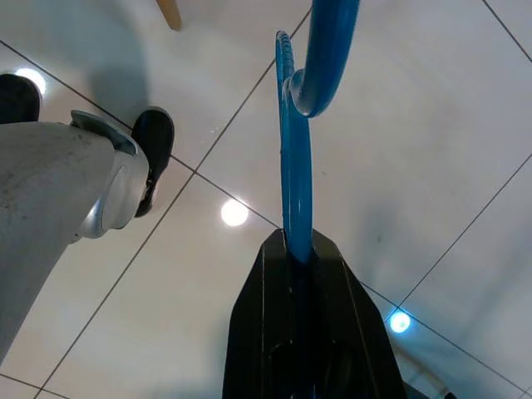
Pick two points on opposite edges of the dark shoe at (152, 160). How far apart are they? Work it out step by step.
Physical span: about 16.8 cm
Endpoints: (152, 108), (152, 202)
Span in pixels = 202 - 108 = 94 px
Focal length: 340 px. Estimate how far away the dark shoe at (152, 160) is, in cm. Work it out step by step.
Distance = focal length * physical span / span in pixels = 340 * 16.8 / 94 = 60.8 cm
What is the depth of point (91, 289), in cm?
64.7
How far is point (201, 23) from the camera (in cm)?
54.5
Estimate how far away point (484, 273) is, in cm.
81.9
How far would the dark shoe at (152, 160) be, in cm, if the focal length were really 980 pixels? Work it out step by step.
Distance = focal length * physical span / span in pixels = 980 * 16.8 / 94 = 175.1 cm
